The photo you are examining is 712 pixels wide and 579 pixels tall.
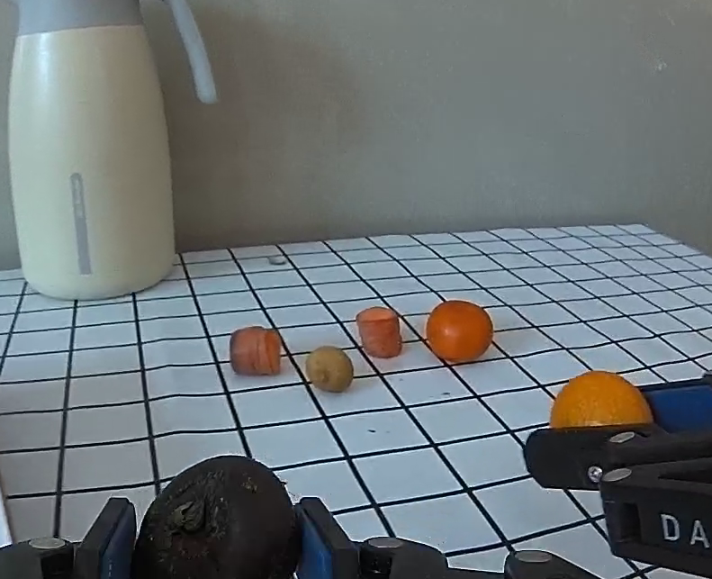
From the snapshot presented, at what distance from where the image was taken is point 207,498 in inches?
5.00

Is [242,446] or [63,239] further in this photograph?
[63,239]

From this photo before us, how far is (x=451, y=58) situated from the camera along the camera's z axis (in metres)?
0.687

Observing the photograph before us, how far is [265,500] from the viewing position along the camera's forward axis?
0.424 feet

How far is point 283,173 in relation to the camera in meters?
0.664

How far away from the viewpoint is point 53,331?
1.483ft

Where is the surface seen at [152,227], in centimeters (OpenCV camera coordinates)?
(-16.2, -5.2, 52.4)

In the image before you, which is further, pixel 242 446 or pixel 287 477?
pixel 242 446

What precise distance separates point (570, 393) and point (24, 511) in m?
0.237

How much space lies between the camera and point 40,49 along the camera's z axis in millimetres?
446

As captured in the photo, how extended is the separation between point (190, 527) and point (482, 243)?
600mm

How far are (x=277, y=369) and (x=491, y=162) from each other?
0.432m

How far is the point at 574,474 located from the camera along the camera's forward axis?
7.38 inches

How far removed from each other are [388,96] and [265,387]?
393 millimetres

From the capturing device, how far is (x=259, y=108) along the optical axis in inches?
25.07

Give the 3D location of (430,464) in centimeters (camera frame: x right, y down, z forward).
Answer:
(3.9, 8.6, 32.9)

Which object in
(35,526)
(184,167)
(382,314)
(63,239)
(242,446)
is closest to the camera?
(35,526)

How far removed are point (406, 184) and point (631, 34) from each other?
0.367 metres

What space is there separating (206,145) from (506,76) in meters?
0.339

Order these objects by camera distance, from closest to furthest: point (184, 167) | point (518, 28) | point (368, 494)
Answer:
point (368, 494) < point (184, 167) < point (518, 28)

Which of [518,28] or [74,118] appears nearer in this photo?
[74,118]

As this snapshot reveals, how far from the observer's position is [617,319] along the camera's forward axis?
523mm

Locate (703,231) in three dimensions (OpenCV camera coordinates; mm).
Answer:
(510, -92, 887)
